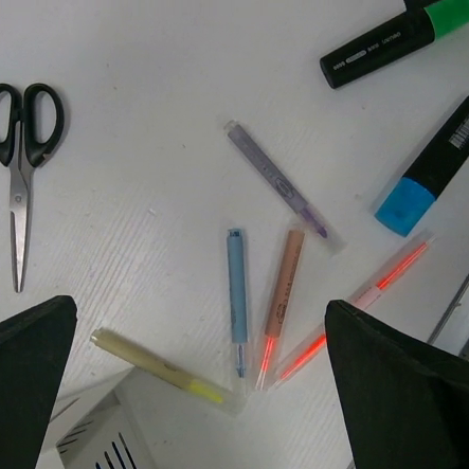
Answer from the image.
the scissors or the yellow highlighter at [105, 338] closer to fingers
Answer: the yellow highlighter
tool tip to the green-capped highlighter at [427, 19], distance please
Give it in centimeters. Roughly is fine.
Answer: It measures 26 centimeters.
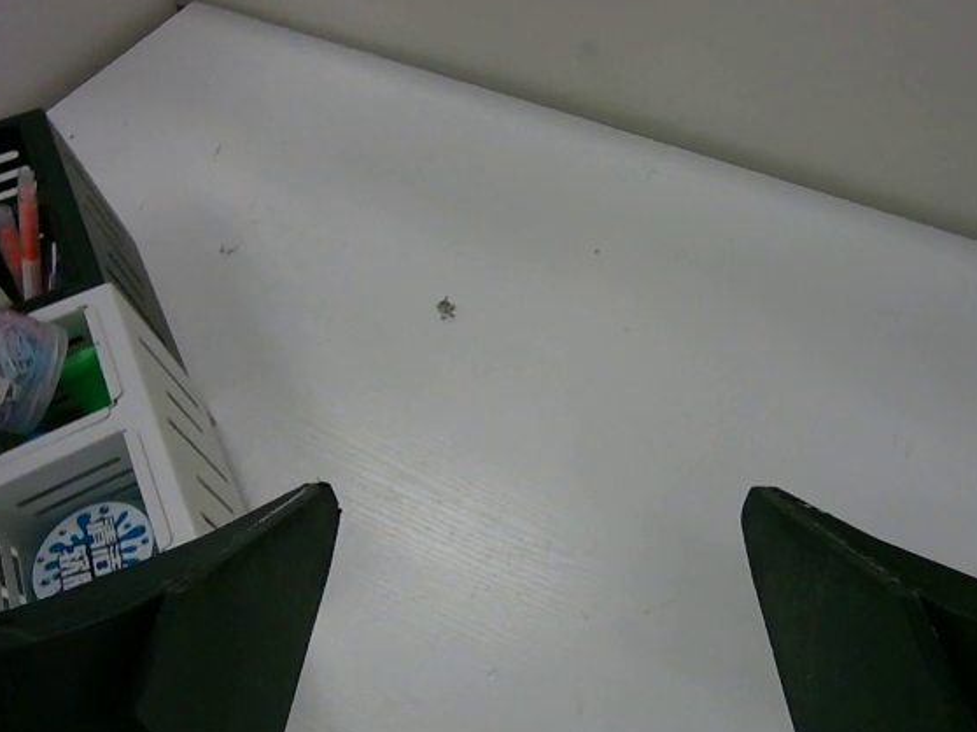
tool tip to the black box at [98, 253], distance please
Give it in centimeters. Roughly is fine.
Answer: It measures 39 centimeters.
